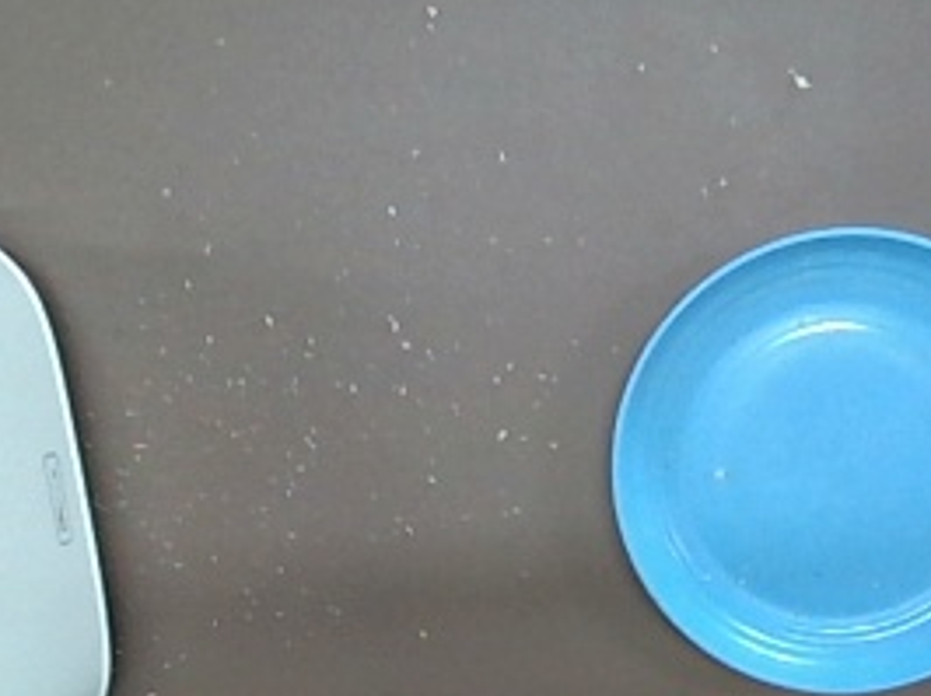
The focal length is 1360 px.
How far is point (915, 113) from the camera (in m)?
0.566
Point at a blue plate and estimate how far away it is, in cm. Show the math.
Position in the image: (848, 449)
Edges: (848, 229), (848, 690)
Size in the image = 690 - 229 = 461 px
Real size ≈ 19.7 cm
Distance = focal length × real size / size in the image = 1360 × 19.7 / 461 = 58.1 cm
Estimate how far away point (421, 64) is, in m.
0.561
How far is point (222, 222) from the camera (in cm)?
57.2
